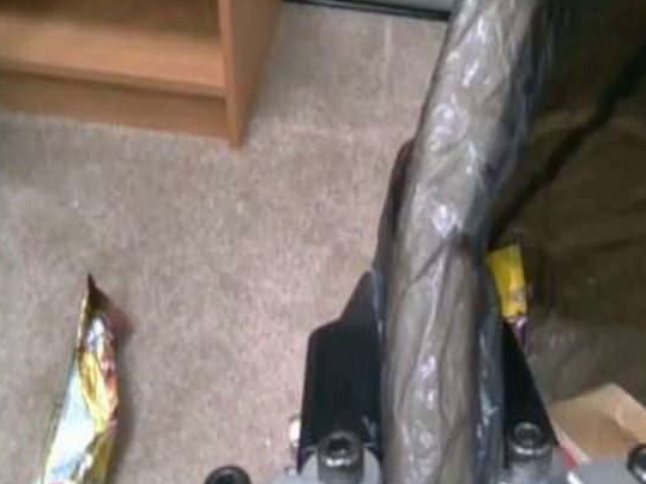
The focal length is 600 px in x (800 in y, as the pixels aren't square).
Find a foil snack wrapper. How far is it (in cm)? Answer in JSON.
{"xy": [73, 416], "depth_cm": 54.1}
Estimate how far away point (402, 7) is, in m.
0.997
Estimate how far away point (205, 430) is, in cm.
55.3
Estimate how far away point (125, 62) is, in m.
0.770
